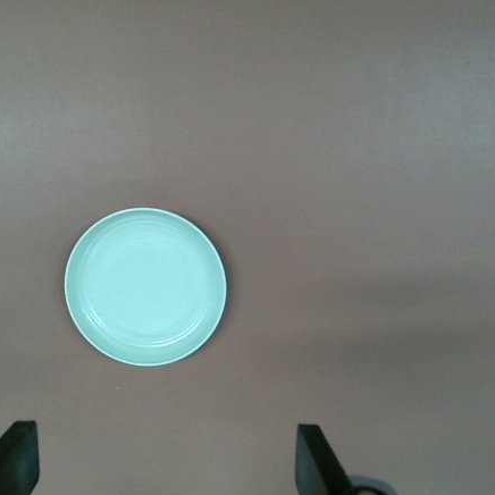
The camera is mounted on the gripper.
tool tip to the blue plate at (145, 288) along axis: 39.7 cm
the blue plate at (145, 288) lateral side: Left
